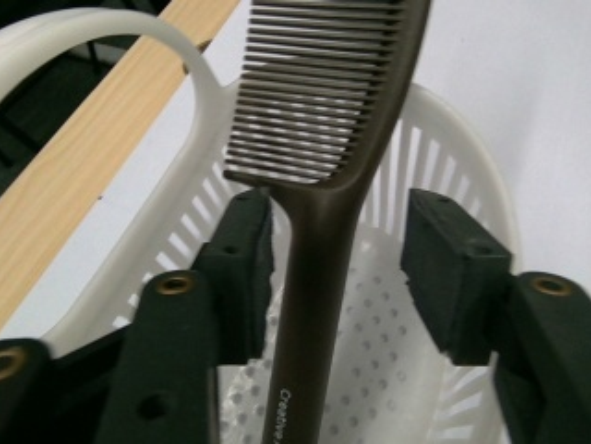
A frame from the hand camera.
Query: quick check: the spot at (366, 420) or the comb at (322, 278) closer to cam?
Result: comb at (322, 278)
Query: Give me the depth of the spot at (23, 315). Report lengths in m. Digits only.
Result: 0.214
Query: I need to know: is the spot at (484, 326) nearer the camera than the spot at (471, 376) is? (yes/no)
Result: Yes.
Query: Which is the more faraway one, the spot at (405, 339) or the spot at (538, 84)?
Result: spot at (538, 84)
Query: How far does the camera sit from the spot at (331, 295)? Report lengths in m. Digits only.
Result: 0.101
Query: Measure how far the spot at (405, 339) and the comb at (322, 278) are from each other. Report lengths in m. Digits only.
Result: 0.083
